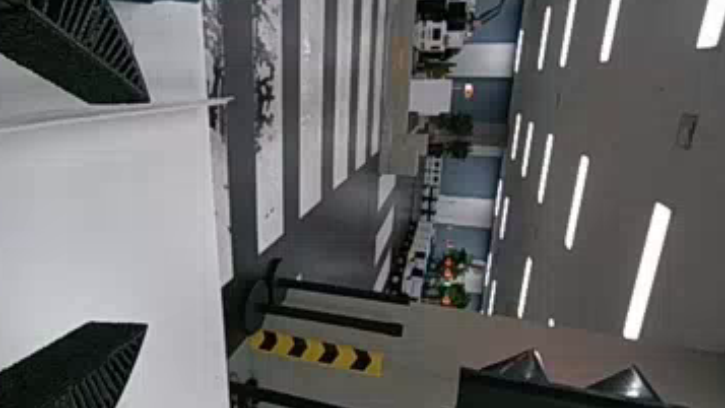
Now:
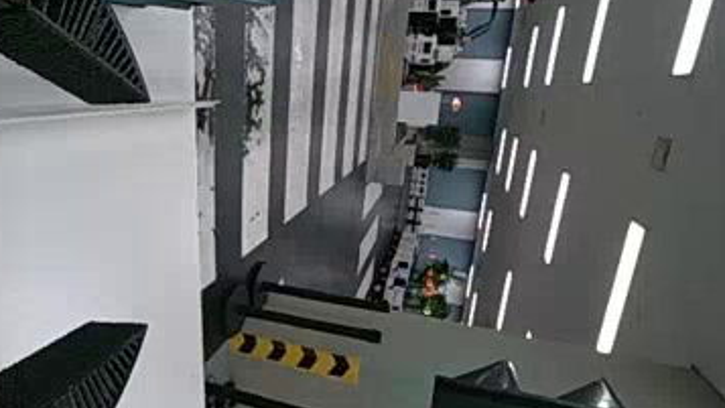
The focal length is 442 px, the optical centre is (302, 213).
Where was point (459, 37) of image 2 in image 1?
[469, 22]
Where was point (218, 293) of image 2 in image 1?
[236, 291]
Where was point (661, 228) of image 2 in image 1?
[689, 209]
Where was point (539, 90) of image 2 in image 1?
[553, 72]
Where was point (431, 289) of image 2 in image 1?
[449, 278]
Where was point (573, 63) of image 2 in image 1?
[589, 43]
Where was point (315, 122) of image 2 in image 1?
[327, 115]
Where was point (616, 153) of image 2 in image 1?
[637, 133]
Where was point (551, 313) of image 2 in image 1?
[574, 299]
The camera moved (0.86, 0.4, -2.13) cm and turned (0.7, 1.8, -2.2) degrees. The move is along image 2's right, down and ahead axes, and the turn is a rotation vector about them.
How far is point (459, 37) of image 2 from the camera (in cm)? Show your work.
In image 1: (469, 22)
Lens distortion: small
Corrected for the turn = (469, 22) rotated by (-0.7, -1.8, 2.2) degrees = (459, 37)
Parallax in x = 459 − 459 = 0 px, too small to triangulate
Estimated depth ≈ 922.6 cm
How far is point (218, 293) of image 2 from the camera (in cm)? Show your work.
In image 1: (236, 291)
Lens distortion: small
Corrected for the turn = (236, 291) rotated by (-0.7, -1.8, 2.2) degrees = (218, 294)
Parallax in y = 294 − 293 = 1 px, too small to triangulate
Estimated depth ≈ 244.0 cm
